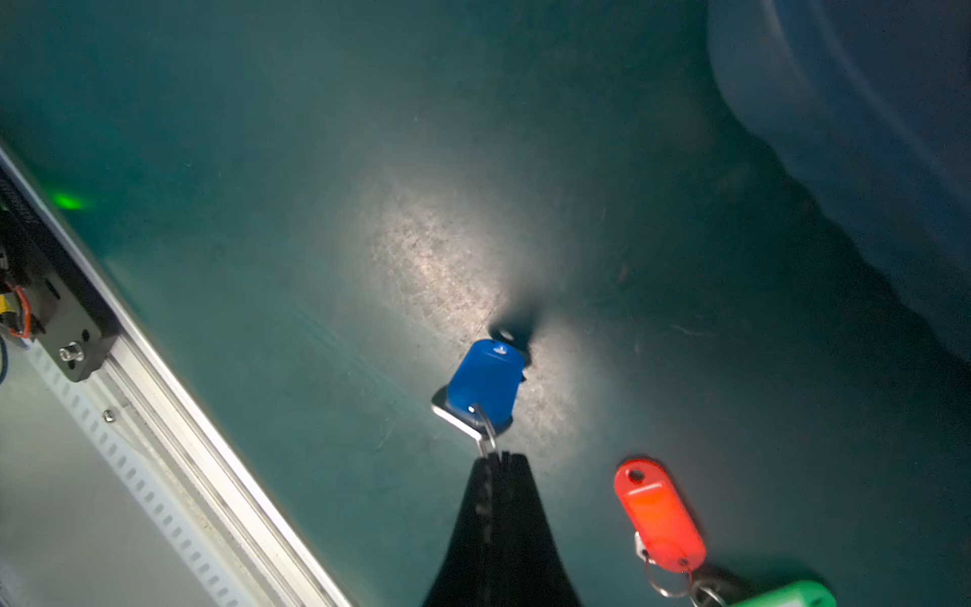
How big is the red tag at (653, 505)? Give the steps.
True size ≈ 5.2 cm
Opposite edges: (630, 460), (688, 571)
Size in the image = √((688 - 630)² + (571 - 460)²) = 125 px
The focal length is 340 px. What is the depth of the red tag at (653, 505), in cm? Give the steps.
Distance = focal length × true size / size in the image = 340 × 5.2 / 125 = 14.1 cm
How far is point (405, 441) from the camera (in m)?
0.175
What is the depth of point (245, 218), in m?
0.171
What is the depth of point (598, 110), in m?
0.116
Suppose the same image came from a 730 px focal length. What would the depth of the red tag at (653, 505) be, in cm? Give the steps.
Distance = focal length × true size / size in the image = 730 × 5.2 / 125 = 30.4 cm
